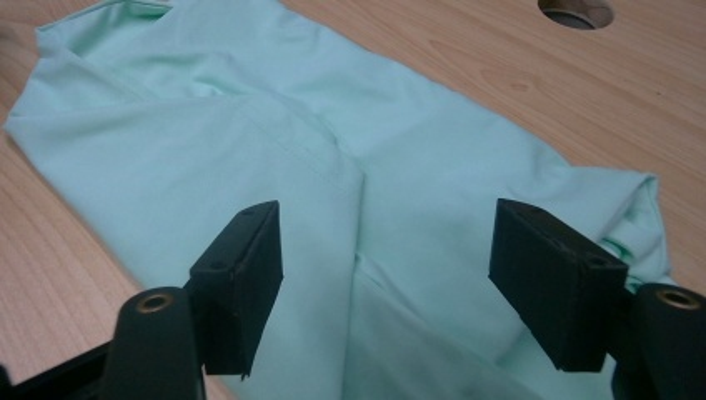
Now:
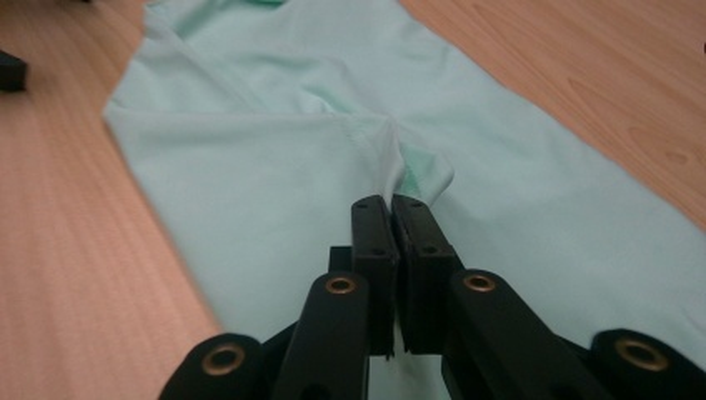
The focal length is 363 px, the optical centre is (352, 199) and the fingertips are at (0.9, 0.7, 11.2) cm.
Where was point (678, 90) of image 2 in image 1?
[518, 37]
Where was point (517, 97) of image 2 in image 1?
[383, 58]
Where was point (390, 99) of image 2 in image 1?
[273, 76]
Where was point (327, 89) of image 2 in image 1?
[216, 77]
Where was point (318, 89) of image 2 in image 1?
[209, 78]
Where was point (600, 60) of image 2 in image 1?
[454, 23]
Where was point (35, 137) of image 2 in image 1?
out of view
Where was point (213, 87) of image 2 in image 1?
[110, 89]
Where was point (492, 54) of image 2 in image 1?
[363, 30]
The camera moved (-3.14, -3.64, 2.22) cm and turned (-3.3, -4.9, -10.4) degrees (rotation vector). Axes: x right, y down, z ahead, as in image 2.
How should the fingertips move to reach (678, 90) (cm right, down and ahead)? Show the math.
Match in image 1: (518, 37)
Lens distortion: small
Corrected for the turn = (518, 37) rotated by (3.3, 4.9, 10.4) degrees = (593, 41)
Parallax in x = 593 − 678 = -85 px
Pixels from centre = 593 − 352 = 241 px
Depth = (focal length × move right − pixels from centre × move ahead) / parallax = (363 × (-3.14) − 241 × 2.22) / (-85) = (-1139.82 − 535.02) / (-85) = -1674.84 / (-85) = 19.7 cm
Right of the camera = (x − centre x) × depth / focal length = (678 − 352) × 19.7 / 363 = 17.7 cm
Down from the camera = (y − centre y) × depth / focal length = (90 − 199) × 19.7 / 363 = -5.9 cm
From the fingertips = (right, down, depth) − fingertips = (17.7, -5.9, 19.7) − (0.9, 0.7, 11.2) = (16.8, -6.6, 8.5) cm
Between the fingers? no
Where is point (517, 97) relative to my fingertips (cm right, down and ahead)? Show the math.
Match in image 1: (383, 58)
Lens distortion: small
Corrected for the turn = (383, 58) rotated by (3.3, 4.9, 10.4) degrees = (444, 42)
Parallax in x = 444 − 517 = -73 px
Pixels from centre = 444 − 352 = 92 px
Depth = (focal length × move right − pixels from centre × move ahead) / parallax = (363 × (-3.14) − 92 × 2.22) / (-73) = (-1139.82 − 204.24) / (-73) = -1344.06 / (-73) = 18.4 cm
Right of the camera = (x − centre x) × depth / focal length = (517 − 352) × 18.4 / 363 = 8.4 cm
Down from the camera = (y − centre y) × depth / focal length = (97 − 199) × 18.4 / 363 = -5.2 cm
From the fingertips = (right, down, depth) − fingertips = (8.4, -5.2, 18.4) − (0.9, 0.7, 11.2) = (7.5, -5.9, 7.2) cm
Between the fingers? no
